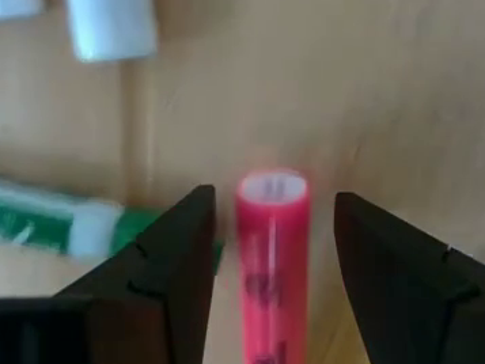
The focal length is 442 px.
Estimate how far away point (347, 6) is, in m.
0.098
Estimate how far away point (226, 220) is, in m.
0.125
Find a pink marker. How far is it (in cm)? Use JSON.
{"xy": [272, 258], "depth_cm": 10.8}
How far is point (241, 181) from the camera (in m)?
0.120
